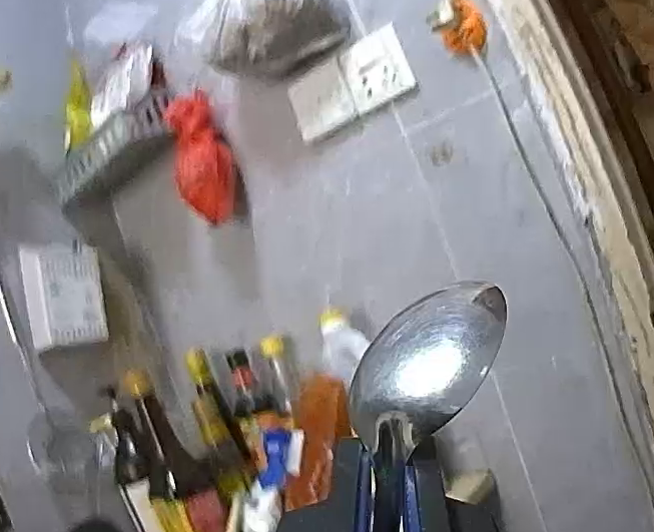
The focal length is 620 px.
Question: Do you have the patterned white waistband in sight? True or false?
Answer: false

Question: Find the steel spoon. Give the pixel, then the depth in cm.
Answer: (433, 358), 11.5 cm

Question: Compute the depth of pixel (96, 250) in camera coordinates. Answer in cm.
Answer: approximately 94.5 cm

